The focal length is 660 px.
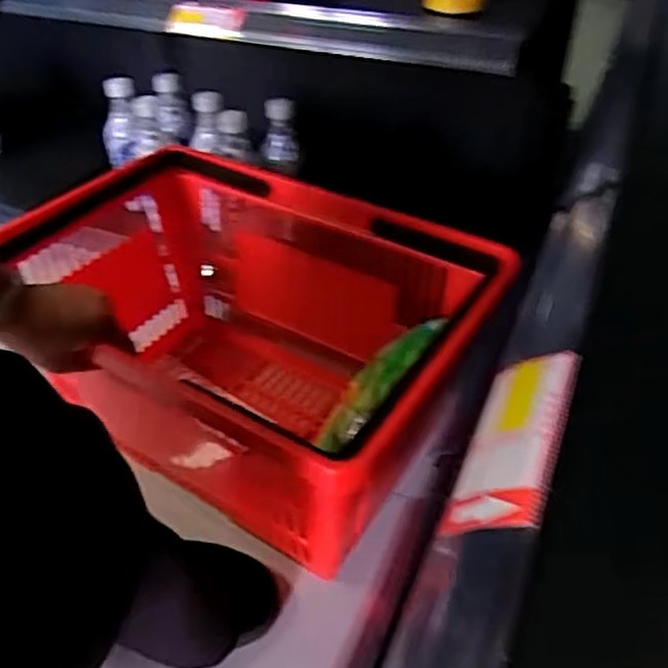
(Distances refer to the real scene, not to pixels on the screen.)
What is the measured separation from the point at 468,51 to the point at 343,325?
0.332 metres

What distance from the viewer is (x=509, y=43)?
2.085ft

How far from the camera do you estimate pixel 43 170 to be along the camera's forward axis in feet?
4.056

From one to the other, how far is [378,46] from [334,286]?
0.270m

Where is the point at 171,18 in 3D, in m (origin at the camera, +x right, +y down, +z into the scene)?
(-0.194, -0.374, 0.751)

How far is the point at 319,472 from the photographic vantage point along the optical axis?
0.449m

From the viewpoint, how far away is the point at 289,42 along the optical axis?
0.707 m

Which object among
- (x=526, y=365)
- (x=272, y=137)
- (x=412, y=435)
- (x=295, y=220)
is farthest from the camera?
(x=272, y=137)

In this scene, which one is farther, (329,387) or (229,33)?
(329,387)

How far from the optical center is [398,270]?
0.699 m

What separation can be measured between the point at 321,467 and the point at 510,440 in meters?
0.204

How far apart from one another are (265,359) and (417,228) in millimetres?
310

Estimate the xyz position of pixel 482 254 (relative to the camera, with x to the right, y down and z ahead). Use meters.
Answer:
(0.149, -0.080, 0.656)

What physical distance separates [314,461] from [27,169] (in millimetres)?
1052

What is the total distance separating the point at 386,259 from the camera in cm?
70.4

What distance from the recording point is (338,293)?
0.770 metres

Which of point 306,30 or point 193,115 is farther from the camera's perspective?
point 193,115

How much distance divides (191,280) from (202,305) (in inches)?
1.57

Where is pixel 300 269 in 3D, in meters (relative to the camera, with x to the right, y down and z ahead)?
(-0.040, -0.079, 0.792)

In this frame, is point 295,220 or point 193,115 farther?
point 193,115

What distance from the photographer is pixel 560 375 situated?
0.914 ft

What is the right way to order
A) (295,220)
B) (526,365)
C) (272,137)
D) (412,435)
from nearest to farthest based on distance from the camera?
(526,365) → (412,435) → (295,220) → (272,137)

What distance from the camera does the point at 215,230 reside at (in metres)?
0.974
